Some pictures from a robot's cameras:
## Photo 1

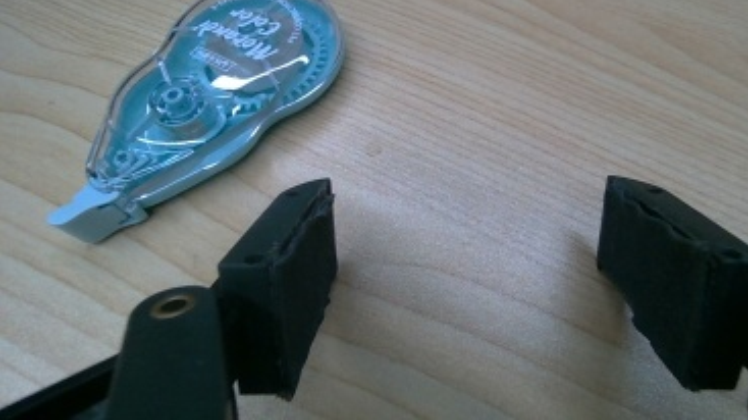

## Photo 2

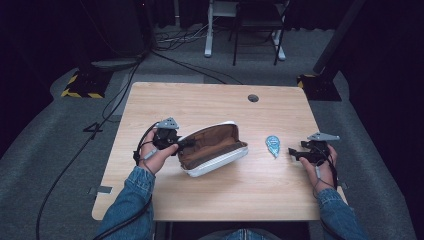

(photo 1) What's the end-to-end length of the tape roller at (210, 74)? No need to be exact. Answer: 3 in
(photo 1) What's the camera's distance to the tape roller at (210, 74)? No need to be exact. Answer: 5 in
